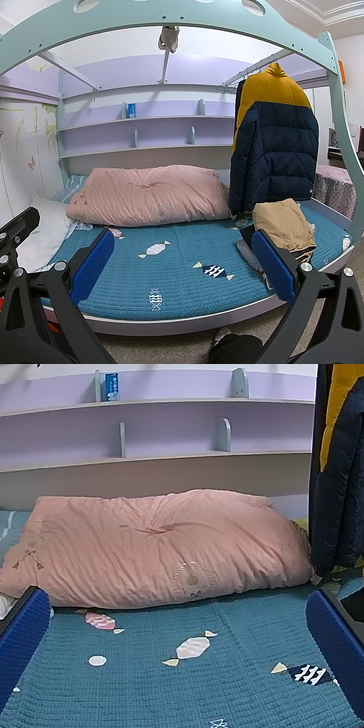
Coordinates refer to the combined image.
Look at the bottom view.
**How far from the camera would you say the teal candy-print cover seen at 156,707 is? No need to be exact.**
Approximately 59 centimetres.

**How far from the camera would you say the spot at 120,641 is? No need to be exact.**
Approximately 80 centimetres.

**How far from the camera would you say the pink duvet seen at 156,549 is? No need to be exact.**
Approximately 93 centimetres.

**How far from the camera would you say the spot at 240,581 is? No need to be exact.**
Approximately 93 centimetres.

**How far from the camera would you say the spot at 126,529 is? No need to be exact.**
Approximately 99 centimetres.

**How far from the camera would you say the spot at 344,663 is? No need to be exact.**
Approximately 9 centimetres.

